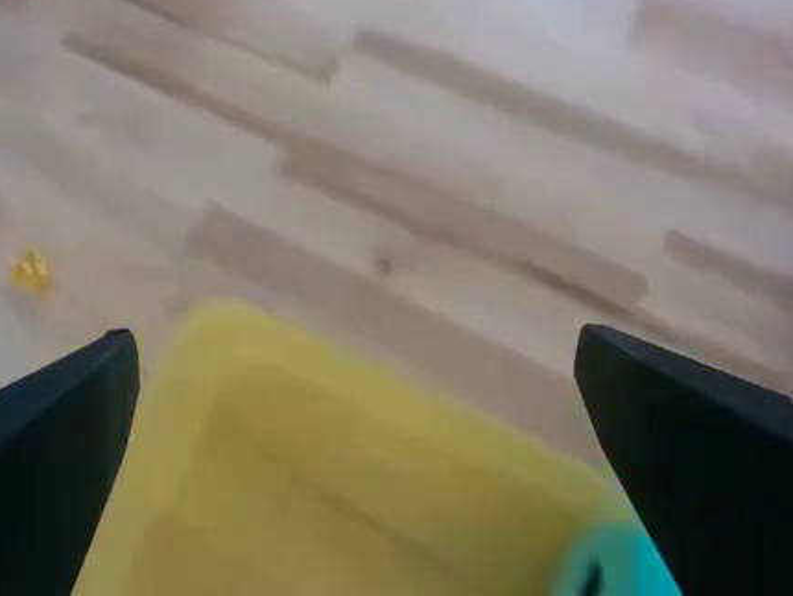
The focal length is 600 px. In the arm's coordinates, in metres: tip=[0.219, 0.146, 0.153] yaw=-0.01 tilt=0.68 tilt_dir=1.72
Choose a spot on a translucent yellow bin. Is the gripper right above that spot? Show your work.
Translucent yellow bin: pixel (314, 482)
Going straight down, the gripper lands at: (390, 416)
Gap right in the image ≈ -0.034 m
Gap up in the image ≈ -0.027 m
Image right, in the arm's axes = (cos(yaw), sin(yaw)) = (cos(-0.01), sin(-0.01)) = (1.000, -0.010)
Image up, in the arm's axes = (-sin(yaw), cos(yaw)) = (0.010, 1.000)
Move = gap right × image right + gap up × image up = -0.034 × (1.000, -0.010) + (-0.027) × (0.010, 1.000) = (-0.034, -0.027) m
New position = tip + move = (0.219, 0.146) + (-0.034, -0.027) = (0.185, 0.119) m
Distance to move = √((-0.034)² + (-0.027)²) = 0.043 m
Lined up (within 0.02 m)? 0.043 ≥ 0.02, so no
